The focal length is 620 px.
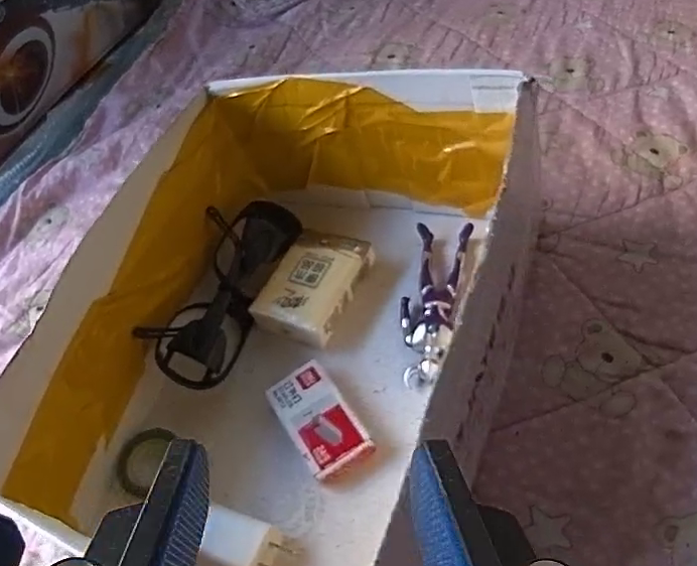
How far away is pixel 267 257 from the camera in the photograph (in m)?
0.42

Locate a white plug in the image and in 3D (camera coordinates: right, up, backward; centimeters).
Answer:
(256,541), at (-4.6, -13.2, -29.7)

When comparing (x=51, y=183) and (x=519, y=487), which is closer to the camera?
(x=519, y=487)

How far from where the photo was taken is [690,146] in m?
0.41

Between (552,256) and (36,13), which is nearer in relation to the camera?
(552,256)

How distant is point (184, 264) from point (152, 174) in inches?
2.71

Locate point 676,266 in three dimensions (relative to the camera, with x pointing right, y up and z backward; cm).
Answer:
(20.8, 1.1, -35.6)

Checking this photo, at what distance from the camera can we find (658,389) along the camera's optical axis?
310 millimetres

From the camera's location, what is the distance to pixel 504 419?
1.077 ft

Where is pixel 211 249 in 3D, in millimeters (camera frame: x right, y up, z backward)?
(-99, 25, -441)

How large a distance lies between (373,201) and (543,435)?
0.21m

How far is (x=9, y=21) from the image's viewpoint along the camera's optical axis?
2.163ft

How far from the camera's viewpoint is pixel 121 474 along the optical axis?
0.36 meters

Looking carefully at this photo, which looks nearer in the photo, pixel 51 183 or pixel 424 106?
pixel 424 106

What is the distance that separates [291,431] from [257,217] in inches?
6.34

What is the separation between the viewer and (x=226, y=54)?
0.69 meters

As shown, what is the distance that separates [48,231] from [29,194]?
61 millimetres

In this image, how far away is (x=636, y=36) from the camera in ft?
1.70

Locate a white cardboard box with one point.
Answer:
(498,274)
